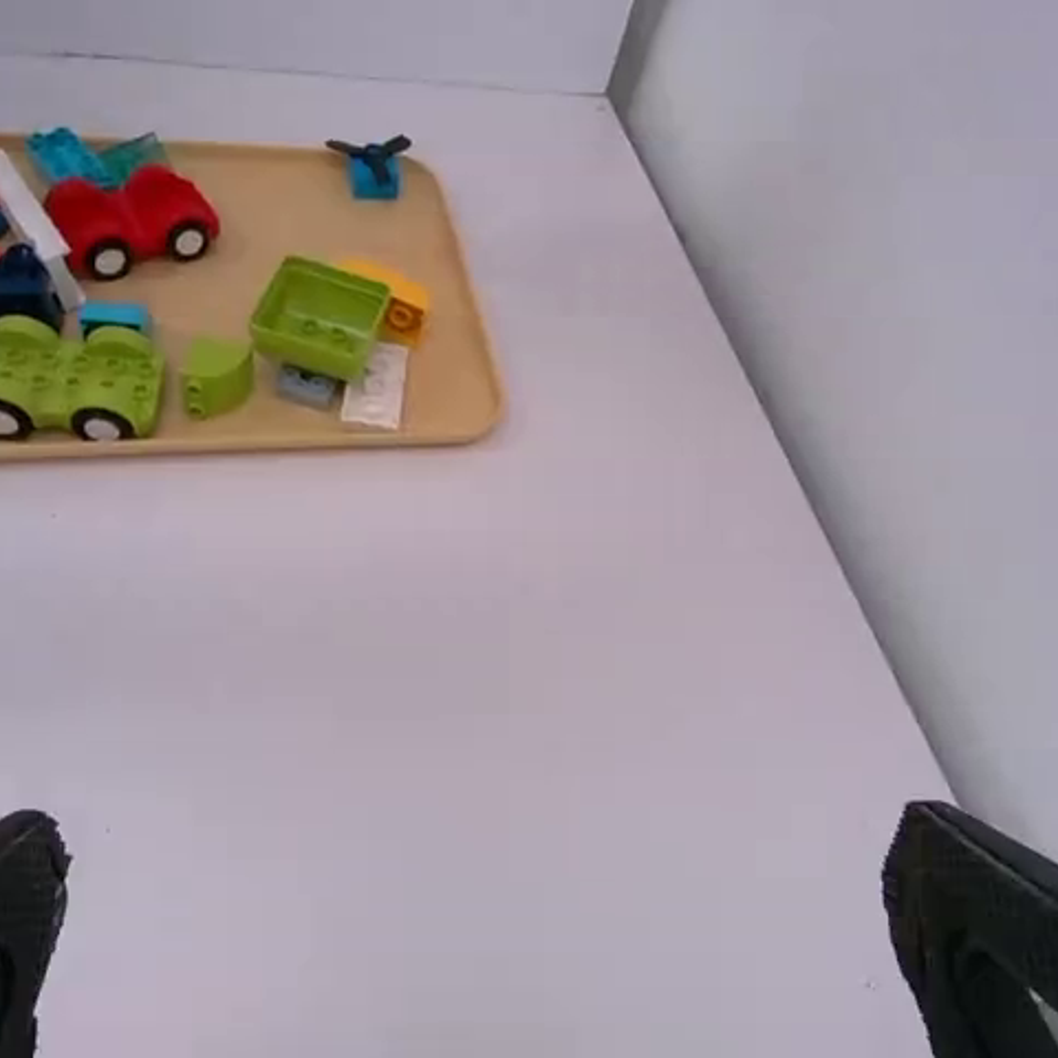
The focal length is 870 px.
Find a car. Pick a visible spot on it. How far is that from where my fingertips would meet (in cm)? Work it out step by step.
Where the fingertips would meet: at (482, 856), depth ≈ 9.5 cm
Car: at (157, 214), depth ≈ 51.0 cm
Ahead = object depth - fingertip depth = 51.0 - 9.5 = 41.5 cm
Right of the fingertips ≈ -19.0 cm
Down from the fingertips ≈ -22.7 cm
Total distance = √(ahead² + right² + down²) = √(41.5² + (-19.0)² + (-22.7)²) = 51.0 cm
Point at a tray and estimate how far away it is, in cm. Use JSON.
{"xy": [285, 203], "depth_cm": 58.1}
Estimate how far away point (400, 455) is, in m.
0.481
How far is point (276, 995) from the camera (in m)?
0.322
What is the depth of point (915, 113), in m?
0.461
